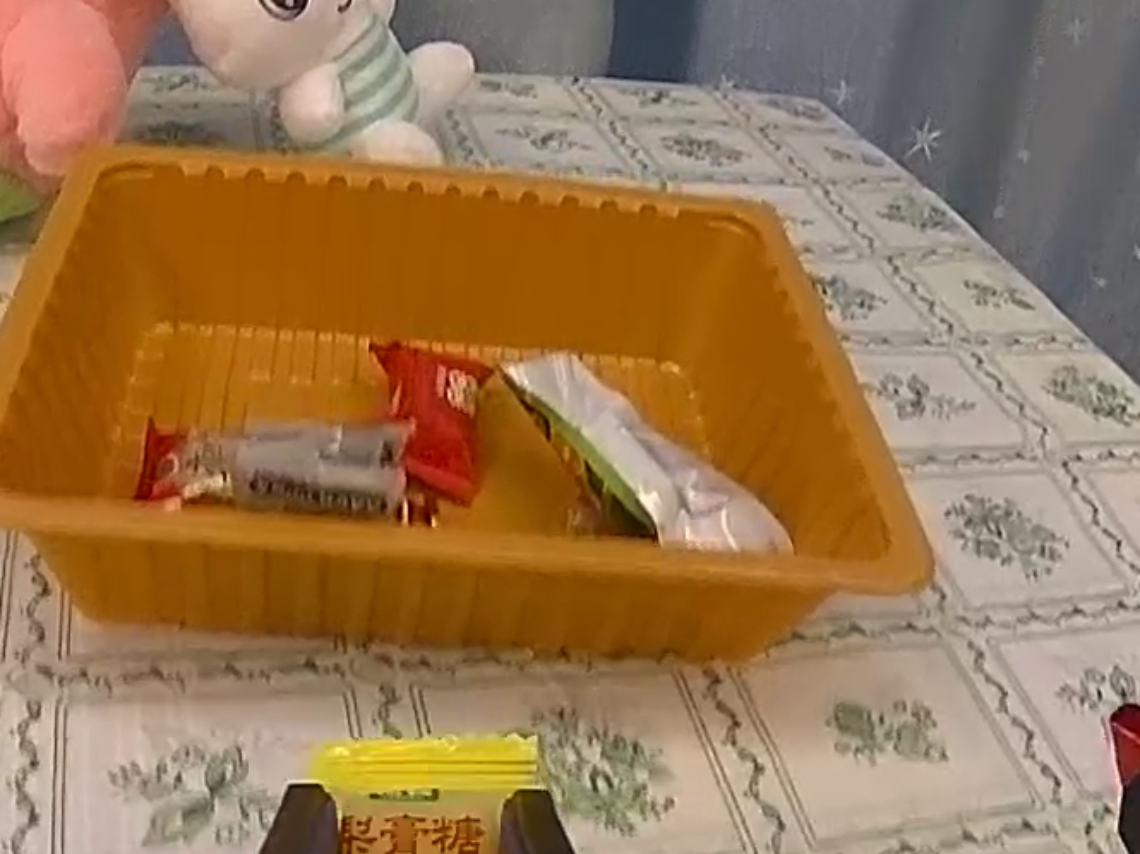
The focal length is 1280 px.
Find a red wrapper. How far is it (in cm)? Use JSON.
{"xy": [455, 383], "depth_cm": 43.4}
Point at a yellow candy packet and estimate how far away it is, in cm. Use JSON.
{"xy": [417, 801], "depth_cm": 14.7}
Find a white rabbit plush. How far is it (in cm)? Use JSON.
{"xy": [283, 12], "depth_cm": 53.3}
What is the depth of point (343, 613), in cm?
36.2
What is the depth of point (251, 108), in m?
0.671
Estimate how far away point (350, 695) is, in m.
0.361
